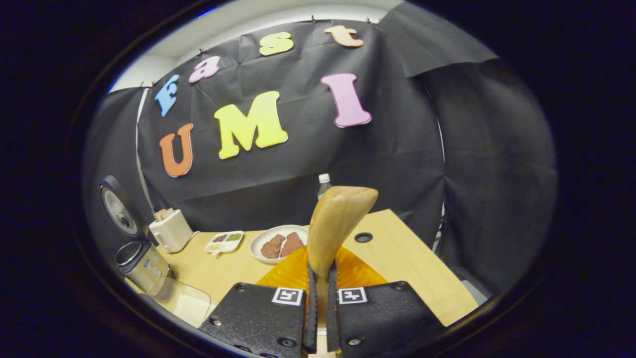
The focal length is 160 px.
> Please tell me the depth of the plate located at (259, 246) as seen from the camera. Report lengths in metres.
Estimated at 0.450 metres.
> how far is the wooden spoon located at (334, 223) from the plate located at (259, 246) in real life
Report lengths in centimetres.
Looks like 46.4 centimetres.
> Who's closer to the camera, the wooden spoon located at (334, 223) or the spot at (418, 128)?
The wooden spoon located at (334, 223), it seems.
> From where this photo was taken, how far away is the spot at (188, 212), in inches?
That's 25.3 inches.
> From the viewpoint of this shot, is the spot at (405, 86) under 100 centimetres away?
yes
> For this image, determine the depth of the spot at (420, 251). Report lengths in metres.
Around 0.303 metres.
